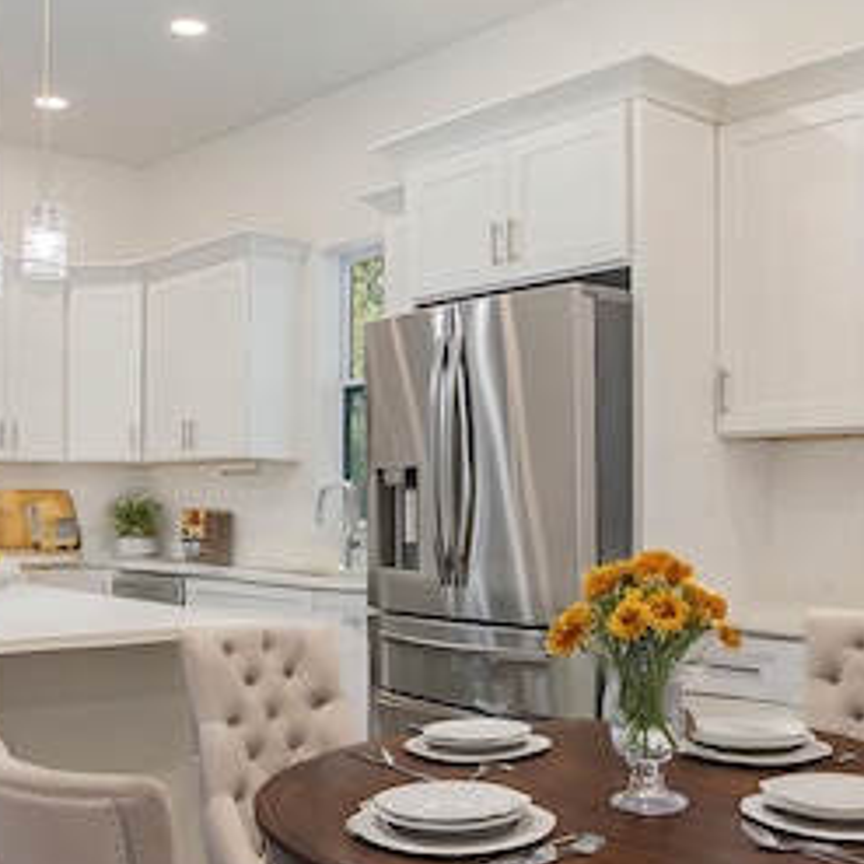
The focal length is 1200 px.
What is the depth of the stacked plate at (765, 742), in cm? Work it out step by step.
Edge pixels: (679, 742), (830, 745)
Real span: about 27.2 cm
Span in the image = sqrt((830 - 679)^2 + (745 - 742)^2) = 151 px
Depth = focal length * real span / span in the image = 1200 * 27.2 / 151 = 216.2 cm
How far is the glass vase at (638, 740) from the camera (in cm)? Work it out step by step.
Edge pixels: (618, 674), (624, 812)
Real span: about 21.1 cm
Span in the image = sqrt((624 - 618)^2 + (812 - 674)^2) = 138 px
Depth = focal length * real span / span in the image = 1200 * 21.1 / 138 = 183.5 cm
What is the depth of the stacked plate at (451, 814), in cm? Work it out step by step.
Edge pixels: (346, 818), (557, 819)
Real span: about 28.8 cm
Span in the image = sqrt((557 - 346)^2 + (819 - 818)^2) = 211 px
Depth = focal length * real span / span in the image = 1200 * 28.8 / 211 = 163.8 cm
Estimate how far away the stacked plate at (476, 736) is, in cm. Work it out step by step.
Edge pixels: (405, 740), (549, 739)
Real span: about 26.5 cm
Span in the image = sqrt((549 - 405)^2 + (740 - 739)^2) = 144 px
Depth = focal length * real span / span in the image = 1200 * 26.5 / 144 = 220.8 cm
